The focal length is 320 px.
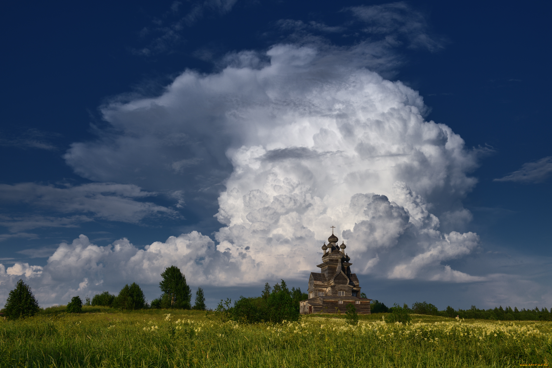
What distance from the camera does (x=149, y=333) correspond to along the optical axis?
1053 centimetres

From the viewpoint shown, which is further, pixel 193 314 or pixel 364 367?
pixel 193 314

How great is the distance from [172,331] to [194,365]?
3672mm

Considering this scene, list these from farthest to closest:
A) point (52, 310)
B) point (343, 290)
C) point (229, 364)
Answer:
point (343, 290), point (52, 310), point (229, 364)

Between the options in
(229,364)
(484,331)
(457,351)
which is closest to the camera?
(229,364)

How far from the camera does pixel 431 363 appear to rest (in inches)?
282

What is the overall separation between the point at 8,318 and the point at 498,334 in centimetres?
3509

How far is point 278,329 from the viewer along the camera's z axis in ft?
36.8

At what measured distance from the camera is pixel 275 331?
10.7m

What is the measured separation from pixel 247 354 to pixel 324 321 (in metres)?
17.5

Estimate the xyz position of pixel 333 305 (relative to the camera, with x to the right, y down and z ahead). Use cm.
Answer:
(987, 2067, 5509)

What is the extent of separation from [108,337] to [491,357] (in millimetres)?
11267

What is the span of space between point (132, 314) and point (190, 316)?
9.13 metres

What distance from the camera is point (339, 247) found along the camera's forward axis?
208ft

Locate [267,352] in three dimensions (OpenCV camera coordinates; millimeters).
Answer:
(-185, 3843, 7371)

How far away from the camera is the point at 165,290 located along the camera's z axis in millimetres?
61625

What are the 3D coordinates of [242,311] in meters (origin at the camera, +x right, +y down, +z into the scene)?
(-1.93, 7.25, 18.38)

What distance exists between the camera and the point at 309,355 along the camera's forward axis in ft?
24.1

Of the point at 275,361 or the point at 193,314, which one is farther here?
the point at 193,314

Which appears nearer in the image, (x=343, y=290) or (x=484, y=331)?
(x=484, y=331)

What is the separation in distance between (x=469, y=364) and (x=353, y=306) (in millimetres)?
28735

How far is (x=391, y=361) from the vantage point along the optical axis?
734cm

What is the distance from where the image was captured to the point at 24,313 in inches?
1128
